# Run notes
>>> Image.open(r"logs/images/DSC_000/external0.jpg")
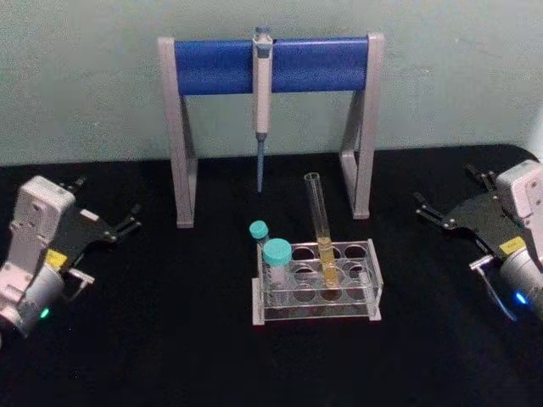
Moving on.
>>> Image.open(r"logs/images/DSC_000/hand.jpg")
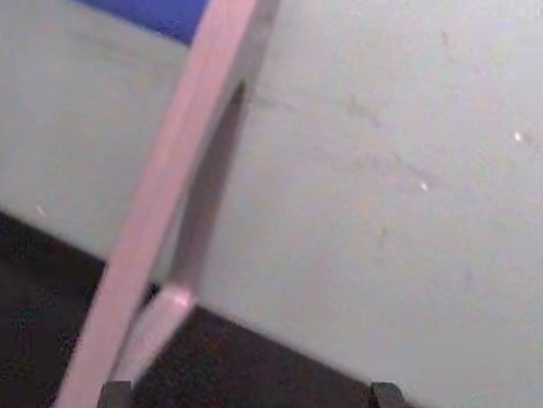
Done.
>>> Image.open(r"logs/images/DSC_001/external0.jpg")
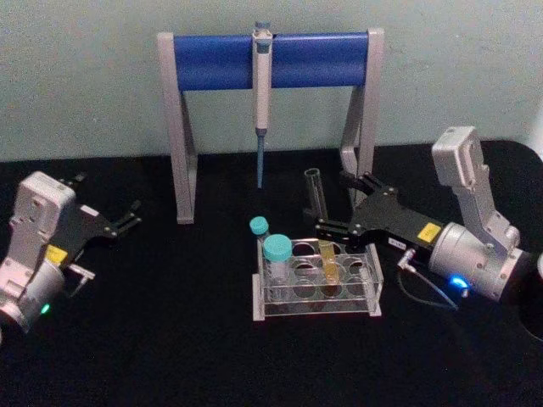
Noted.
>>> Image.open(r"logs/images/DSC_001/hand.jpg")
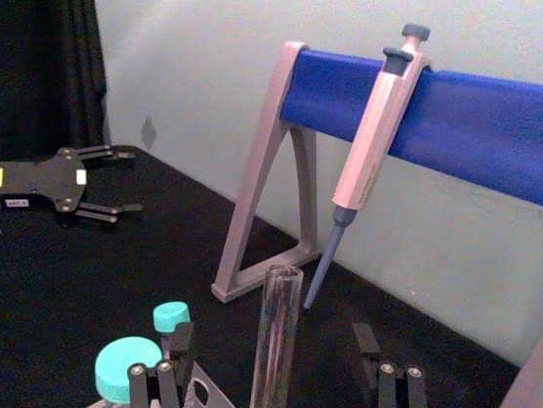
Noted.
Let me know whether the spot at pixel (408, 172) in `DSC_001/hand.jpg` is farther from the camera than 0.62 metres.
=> no
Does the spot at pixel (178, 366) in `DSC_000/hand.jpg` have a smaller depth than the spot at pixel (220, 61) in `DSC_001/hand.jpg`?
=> yes
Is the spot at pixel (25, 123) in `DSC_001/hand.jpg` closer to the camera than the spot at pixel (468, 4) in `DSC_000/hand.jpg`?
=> no
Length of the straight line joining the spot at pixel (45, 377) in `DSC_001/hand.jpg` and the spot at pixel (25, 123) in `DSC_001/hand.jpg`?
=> about 0.754 metres
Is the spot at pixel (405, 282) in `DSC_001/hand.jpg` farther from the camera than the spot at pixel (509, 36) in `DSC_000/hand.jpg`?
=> yes
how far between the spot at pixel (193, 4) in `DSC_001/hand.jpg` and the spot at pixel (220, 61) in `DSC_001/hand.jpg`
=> about 0.108 metres
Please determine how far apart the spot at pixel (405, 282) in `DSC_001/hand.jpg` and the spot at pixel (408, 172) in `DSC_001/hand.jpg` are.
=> about 0.132 metres
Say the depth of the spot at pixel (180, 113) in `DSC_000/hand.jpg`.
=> about 0.273 metres
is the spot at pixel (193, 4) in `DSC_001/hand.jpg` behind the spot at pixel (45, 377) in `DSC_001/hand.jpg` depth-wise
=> yes
